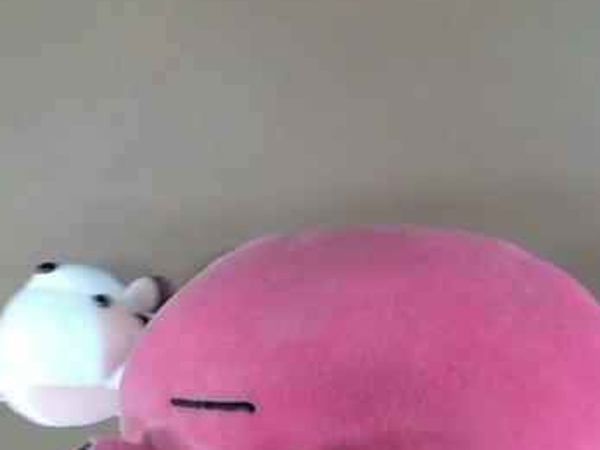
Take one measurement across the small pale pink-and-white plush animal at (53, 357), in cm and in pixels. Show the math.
True span ≈ 11.0 cm
Edge pixels: (29, 420), (90, 265)
Apparent span = sqrt((90 - 29)^2 + (420 - 265)^2) = 167 px
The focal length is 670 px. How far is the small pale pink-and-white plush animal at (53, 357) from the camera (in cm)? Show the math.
Distance from the camera = focal length * true span / apparent span = 670 * 11.0 / 167 = 44.1 cm
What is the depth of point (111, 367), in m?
0.434
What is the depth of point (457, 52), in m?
0.443
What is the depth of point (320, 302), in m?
0.197
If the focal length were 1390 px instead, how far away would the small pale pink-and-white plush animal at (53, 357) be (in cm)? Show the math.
Distance from the camera = focal length * true span / apparent span = 1390 * 11.0 / 167 = 91.6 cm
